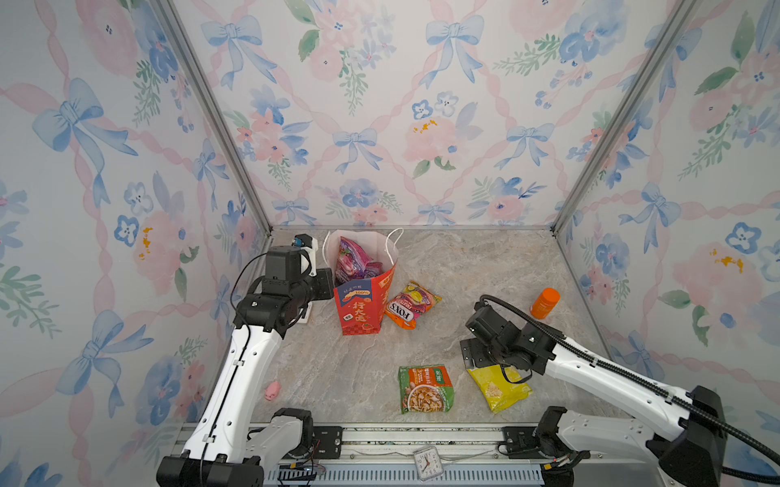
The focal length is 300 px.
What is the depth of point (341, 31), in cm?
76.7
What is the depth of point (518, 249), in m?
1.166
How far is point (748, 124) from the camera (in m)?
0.589
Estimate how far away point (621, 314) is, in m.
0.927
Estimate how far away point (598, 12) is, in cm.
73.6
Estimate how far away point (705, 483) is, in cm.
41.3
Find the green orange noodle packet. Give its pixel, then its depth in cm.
(424, 388), 83.3 cm
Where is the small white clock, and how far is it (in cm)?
(429, 465), 70.8 cm
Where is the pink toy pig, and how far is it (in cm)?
(271, 392), 81.5 cm
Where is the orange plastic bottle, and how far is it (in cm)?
(542, 307), 92.8 cm
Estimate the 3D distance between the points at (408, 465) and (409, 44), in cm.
105.5
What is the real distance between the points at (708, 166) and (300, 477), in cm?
117.8
